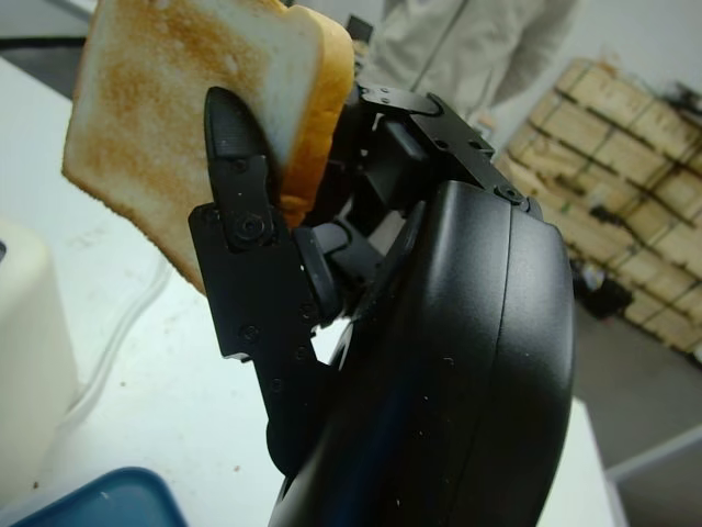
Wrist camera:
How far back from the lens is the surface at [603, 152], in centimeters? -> The surface at [603, 152] sits about 242.5 cm away.
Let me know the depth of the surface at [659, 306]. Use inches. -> Estimated at 99.2 in.
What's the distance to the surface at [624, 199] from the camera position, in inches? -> The depth is 96.2 in.
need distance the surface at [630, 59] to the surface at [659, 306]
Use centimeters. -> Somewhere around 186.9 cm.
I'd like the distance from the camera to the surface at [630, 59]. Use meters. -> Roughly 2.348 m from the viewpoint.
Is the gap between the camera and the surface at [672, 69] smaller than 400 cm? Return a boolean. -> true
